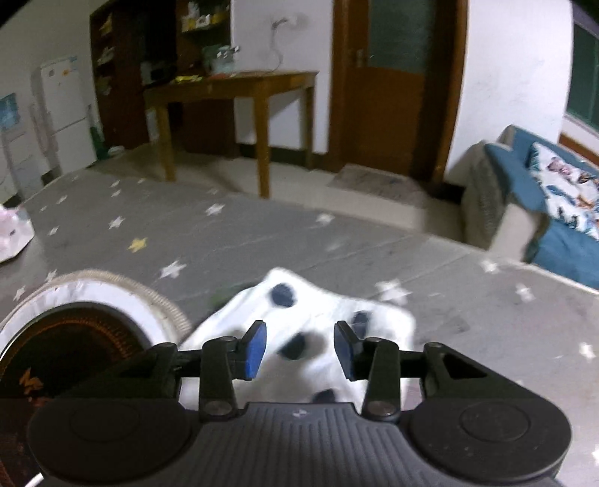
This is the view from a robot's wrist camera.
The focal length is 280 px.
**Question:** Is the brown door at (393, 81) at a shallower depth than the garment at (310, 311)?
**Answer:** no

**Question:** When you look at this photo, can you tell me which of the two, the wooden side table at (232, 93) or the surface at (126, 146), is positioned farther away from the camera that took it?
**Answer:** the surface at (126, 146)

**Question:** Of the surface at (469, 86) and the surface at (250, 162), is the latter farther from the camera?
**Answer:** yes

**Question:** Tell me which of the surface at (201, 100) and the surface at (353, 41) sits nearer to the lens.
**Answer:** the surface at (353, 41)

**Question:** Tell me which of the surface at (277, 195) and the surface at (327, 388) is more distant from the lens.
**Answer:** the surface at (277, 195)

